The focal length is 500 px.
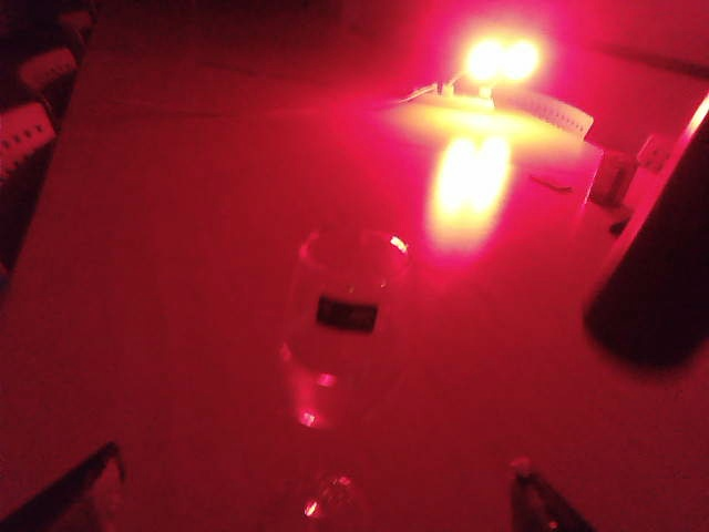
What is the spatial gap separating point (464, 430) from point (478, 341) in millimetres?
140

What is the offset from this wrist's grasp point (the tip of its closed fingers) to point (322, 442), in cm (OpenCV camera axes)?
(-2.6, 11.2, 33.5)

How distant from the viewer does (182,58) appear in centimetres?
177.9

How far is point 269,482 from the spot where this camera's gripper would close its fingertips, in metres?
0.330

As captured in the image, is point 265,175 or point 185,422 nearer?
point 185,422

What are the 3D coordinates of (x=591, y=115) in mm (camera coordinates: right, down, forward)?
(710, -474, 1580)

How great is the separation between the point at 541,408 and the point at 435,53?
1810 millimetres

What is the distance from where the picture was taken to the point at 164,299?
578 millimetres

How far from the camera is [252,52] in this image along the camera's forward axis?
2020mm

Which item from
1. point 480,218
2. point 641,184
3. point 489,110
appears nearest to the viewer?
point 480,218

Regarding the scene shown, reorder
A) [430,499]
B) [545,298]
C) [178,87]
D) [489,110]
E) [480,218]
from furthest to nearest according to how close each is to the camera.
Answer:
[489,110] → [178,87] → [480,218] → [545,298] → [430,499]

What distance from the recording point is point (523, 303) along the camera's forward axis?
66.5cm

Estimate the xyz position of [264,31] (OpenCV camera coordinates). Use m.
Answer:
(-0.475, -1.124, 2.409)

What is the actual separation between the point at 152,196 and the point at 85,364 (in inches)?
15.47

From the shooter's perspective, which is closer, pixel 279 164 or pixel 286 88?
pixel 279 164

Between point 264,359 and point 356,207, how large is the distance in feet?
1.382

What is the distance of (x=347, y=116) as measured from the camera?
1.403m

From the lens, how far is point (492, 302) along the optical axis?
2.162 feet

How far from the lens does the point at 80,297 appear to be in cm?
56.3

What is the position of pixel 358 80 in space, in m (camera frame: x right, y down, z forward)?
(-0.020, -0.692, 1.865)

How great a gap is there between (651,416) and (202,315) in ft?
1.580

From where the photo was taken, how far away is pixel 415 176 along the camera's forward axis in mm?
1047

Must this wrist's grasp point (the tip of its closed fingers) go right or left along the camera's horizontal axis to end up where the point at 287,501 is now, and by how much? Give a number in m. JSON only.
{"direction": "left", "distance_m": 0.048}

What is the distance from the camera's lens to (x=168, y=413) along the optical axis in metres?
0.439

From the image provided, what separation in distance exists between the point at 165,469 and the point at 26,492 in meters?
0.095

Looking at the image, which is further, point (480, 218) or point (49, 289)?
point (480, 218)

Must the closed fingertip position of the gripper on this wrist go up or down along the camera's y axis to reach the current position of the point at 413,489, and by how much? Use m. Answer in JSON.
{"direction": "down", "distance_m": 0.139}
